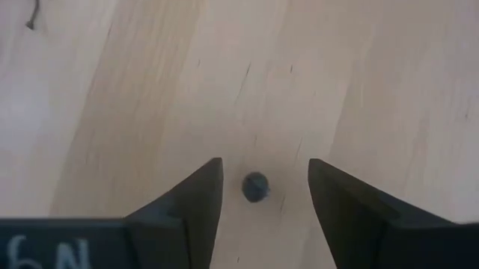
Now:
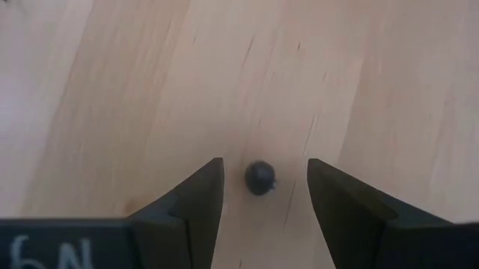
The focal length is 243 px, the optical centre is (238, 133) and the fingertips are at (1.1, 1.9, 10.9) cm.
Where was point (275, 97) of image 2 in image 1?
[270, 114]
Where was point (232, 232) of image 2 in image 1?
[231, 234]
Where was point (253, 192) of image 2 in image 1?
[249, 200]
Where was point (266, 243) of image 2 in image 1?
[260, 243]
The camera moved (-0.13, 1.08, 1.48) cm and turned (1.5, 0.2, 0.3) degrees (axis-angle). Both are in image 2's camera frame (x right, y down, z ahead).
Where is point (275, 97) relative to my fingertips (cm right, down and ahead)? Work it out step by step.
Same point in image 1: (270, 114)
Lens distortion: small
With the camera's turn undone = (270, 114) rotated by (-1.5, -0.2, -0.3) degrees = (269, 120)
Disparity in y = 120 - 97 = 23 px
Pixels from centre = 120 - 133 = -13 px
Depth = (focal length * move down - pixels from centre * move ahead) / disparity = (243 * 1.08 - (-13) * 1.48) / 23 = (262.44 - (-19.24)) / 23 = 281.68 / 23 = 12.2 cm
Right of the camera = (x - centre x) * depth / focal length = (275 - 238) * 12.2 / 243 = 1.9 cm
Down from the camera = (y - centre y) * depth / focal length = (97 - 133) * 12.2 / 243 = -1.8 cm
From the fingertips = (right, down, depth) - fingertips = (1.9, -1.8, 12.2) - (1.1, 1.9, 10.9) = (0.8, -3.7, 1.3) cm
Would closing now pinch that exact spot? no
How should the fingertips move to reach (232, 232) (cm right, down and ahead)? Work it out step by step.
Same point in image 1: (231, 234)
Lens distortion: small, but the shift is too small to rely on once the turn is undone
Estimated depth ≈ 11.1 cm
Right of the camera = (x - centre x) * depth / focal length = (232 - 238) * 11.1 / 243 = -0.3 cm
Down from the camera = (y - centre y) * depth / focal length = (232 - 133) * 11.1 / 243 = 4.5 cm
From the fingertips = (right, down, depth) - fingertips = (-0.3, 4.5, 11.1) - (1.1, 1.9, 10.9) = (-1.4, 2.6, 0.2) cm
Would closing now pinch that exact spot? no
